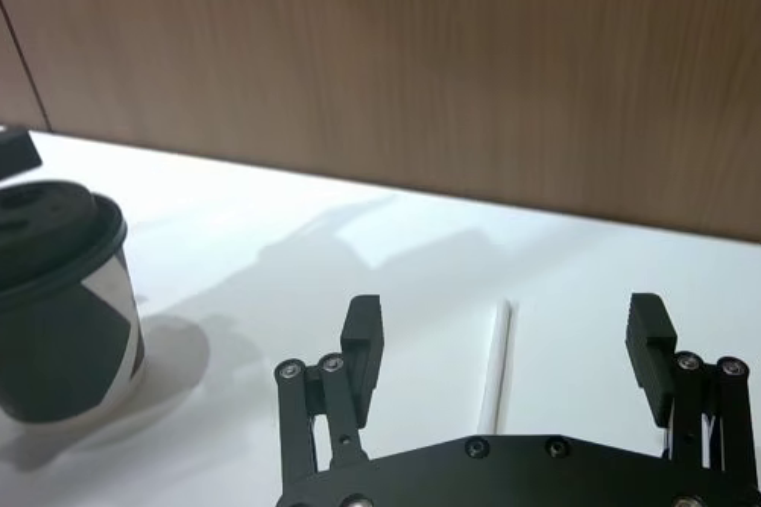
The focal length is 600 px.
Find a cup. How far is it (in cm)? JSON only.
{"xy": [49, 299], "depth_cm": 24.9}
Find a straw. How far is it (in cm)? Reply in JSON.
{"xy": [497, 362], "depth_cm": 32.6}
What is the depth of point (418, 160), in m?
0.478
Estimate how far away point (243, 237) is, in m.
0.436
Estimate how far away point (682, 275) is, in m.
0.384
